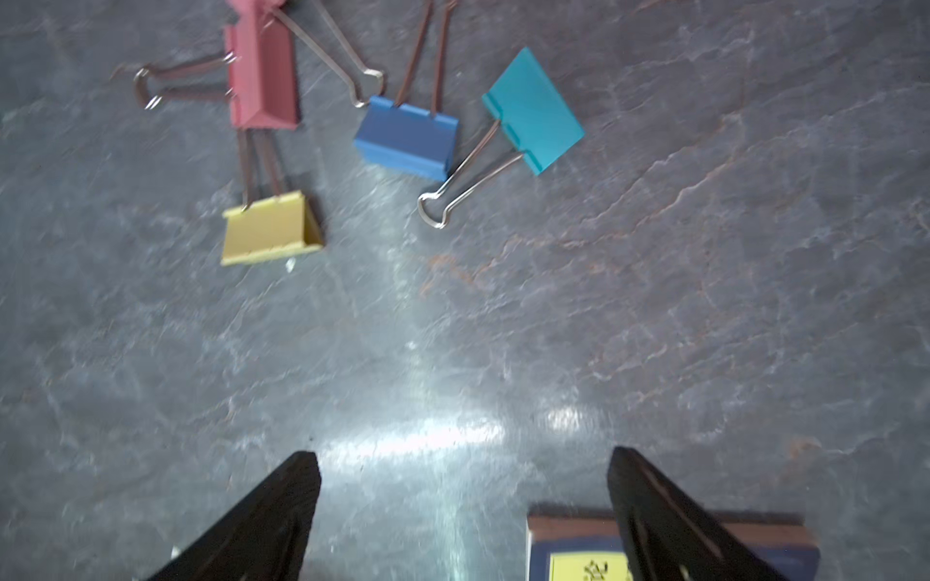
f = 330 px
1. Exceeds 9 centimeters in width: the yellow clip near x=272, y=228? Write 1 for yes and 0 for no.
0
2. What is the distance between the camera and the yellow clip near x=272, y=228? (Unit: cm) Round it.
Its depth is about 19 centimeters.
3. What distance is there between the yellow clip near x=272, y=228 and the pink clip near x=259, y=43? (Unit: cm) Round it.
Roughly 9 centimeters.
